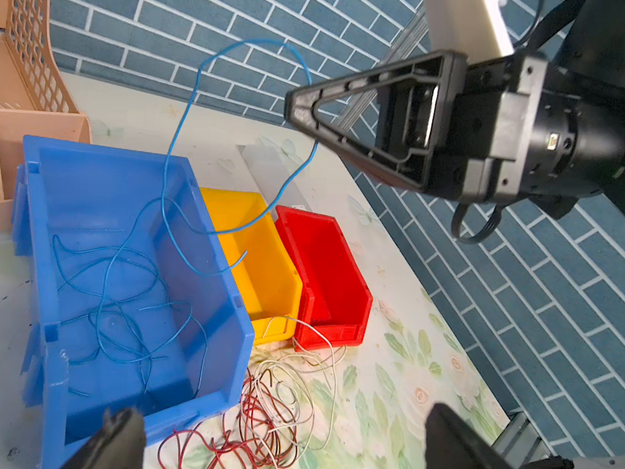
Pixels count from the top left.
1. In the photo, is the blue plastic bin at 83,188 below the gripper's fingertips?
No
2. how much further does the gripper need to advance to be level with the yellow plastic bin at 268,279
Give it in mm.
306 mm
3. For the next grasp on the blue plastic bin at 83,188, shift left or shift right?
Left
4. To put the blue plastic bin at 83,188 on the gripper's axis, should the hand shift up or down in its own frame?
Down
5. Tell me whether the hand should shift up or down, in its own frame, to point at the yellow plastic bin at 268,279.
Down
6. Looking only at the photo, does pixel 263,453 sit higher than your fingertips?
No
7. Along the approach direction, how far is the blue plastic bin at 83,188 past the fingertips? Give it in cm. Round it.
26 cm
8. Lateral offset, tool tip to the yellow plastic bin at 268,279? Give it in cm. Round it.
2 cm to the left
